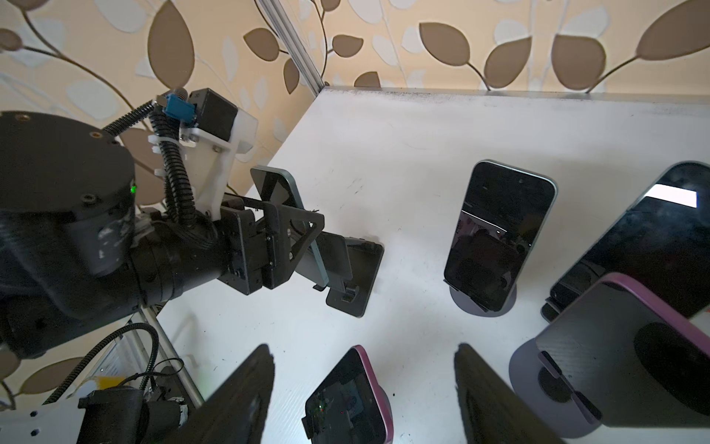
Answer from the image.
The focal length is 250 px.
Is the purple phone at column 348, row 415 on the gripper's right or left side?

left

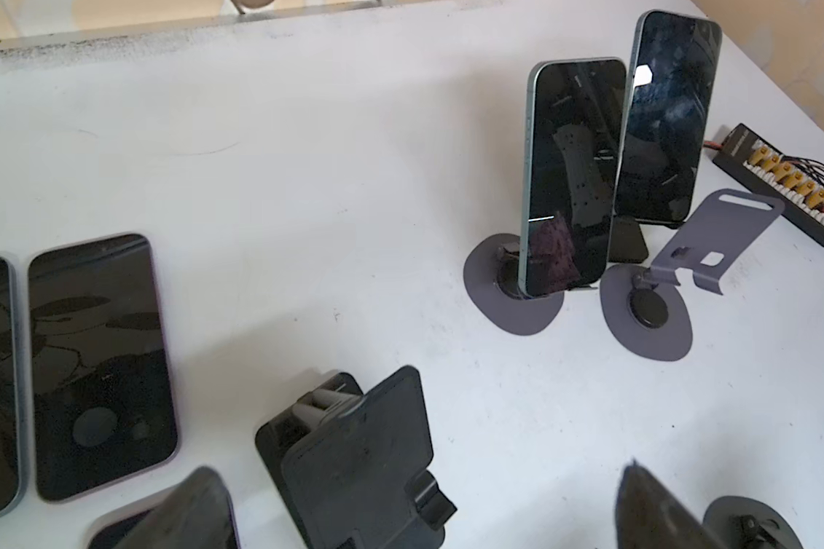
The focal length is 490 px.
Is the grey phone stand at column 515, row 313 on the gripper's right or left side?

right

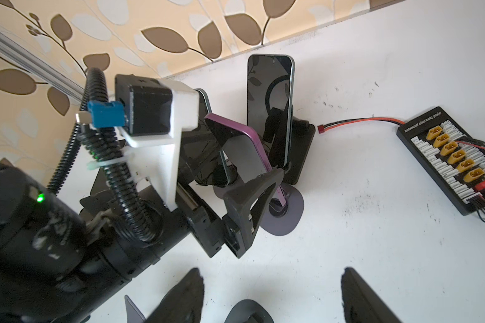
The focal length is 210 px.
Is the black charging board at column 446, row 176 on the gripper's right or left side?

right

